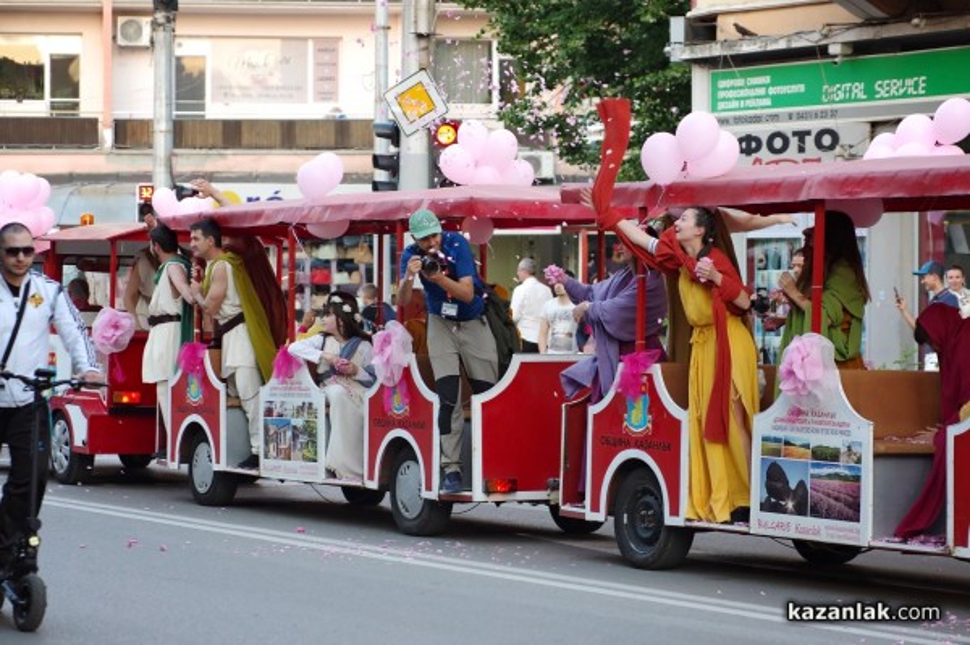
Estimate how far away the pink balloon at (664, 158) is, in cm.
1175.8
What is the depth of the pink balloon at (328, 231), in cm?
1489.8
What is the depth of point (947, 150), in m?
12.383
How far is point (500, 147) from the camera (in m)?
14.582
